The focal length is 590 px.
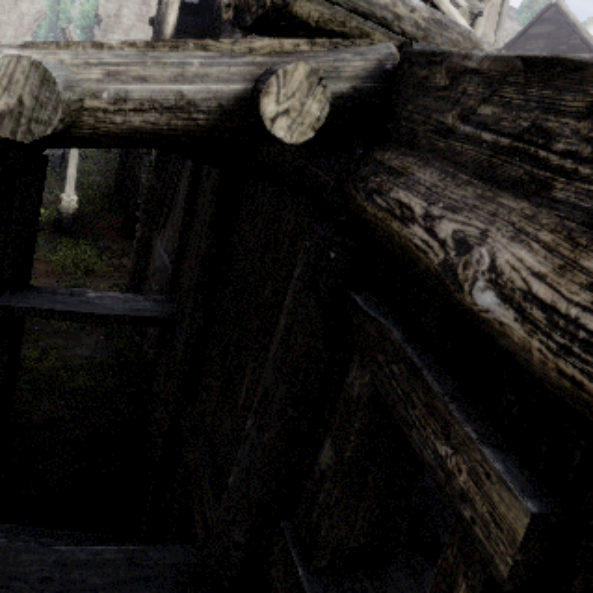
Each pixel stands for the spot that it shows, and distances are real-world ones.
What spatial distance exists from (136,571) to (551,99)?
3242mm

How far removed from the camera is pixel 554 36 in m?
29.6

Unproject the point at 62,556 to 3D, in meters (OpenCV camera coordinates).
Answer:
(-1.42, 1.56, 3.47)

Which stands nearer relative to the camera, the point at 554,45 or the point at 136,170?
the point at 136,170

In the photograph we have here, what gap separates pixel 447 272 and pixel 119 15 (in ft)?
165

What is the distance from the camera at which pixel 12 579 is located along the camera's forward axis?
10.5ft

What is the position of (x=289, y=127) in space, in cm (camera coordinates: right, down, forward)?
(-5, -72, 251)

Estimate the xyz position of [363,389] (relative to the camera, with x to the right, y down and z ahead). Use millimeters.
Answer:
(255, 374, 2504)

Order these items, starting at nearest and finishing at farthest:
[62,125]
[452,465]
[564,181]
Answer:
1. [564,181]
2. [452,465]
3. [62,125]

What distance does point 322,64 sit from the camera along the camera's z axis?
2.74 metres

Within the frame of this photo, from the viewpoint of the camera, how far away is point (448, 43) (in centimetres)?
376

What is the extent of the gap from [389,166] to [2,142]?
169cm

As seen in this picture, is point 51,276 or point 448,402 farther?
point 51,276

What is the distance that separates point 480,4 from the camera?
18840mm

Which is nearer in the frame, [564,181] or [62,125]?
[564,181]

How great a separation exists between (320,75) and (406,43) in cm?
73

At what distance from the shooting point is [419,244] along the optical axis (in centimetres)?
212

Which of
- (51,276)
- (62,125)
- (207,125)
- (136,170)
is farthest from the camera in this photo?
(136,170)

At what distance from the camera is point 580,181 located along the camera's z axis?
1.58 meters

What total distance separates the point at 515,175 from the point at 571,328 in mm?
591

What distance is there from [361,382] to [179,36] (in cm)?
2247

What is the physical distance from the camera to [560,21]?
29315 mm

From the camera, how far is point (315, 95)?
249 centimetres
